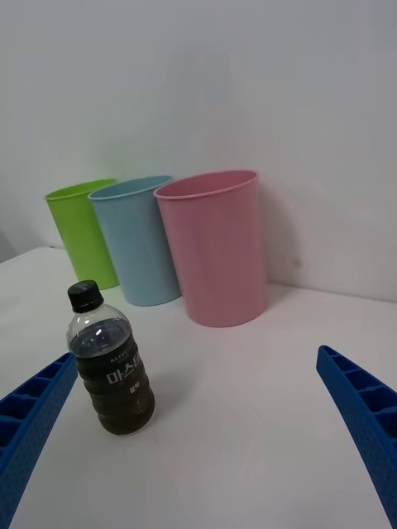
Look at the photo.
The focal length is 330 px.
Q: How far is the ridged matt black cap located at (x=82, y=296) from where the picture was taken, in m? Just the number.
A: 0.316
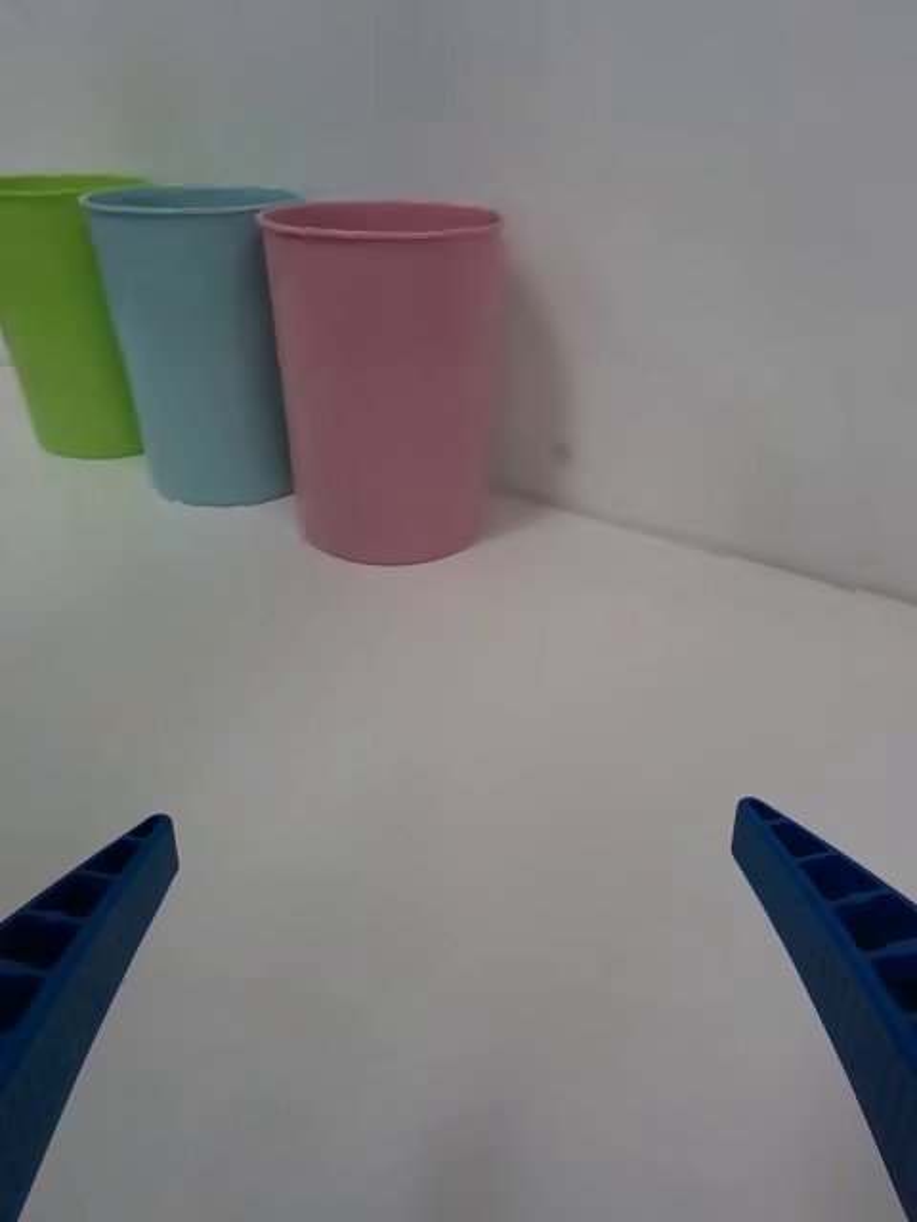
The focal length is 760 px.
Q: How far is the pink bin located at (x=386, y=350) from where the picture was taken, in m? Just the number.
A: 0.458
